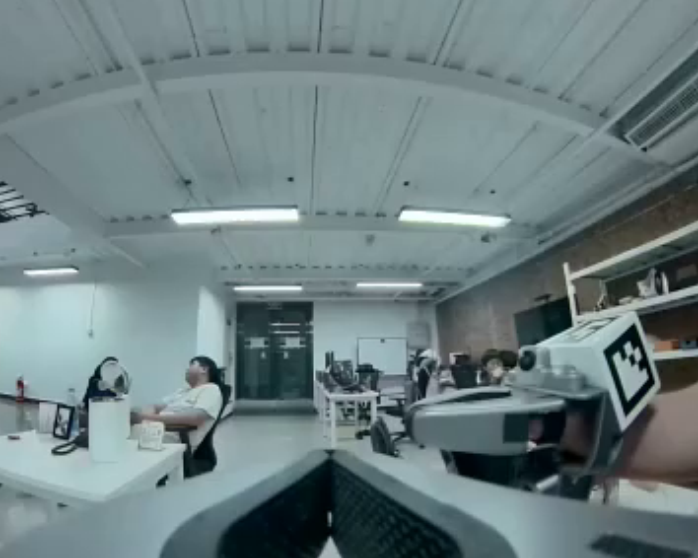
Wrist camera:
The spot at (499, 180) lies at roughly 293 cm from the camera.
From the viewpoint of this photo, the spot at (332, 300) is 521 cm away.
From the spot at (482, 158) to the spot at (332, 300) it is 338 cm.
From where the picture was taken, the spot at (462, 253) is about 468 cm away.
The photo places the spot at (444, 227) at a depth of 370 cm.
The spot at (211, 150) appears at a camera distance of 232 cm.
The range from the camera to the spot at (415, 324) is 522 cm.
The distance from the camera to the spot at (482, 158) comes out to 260 cm.
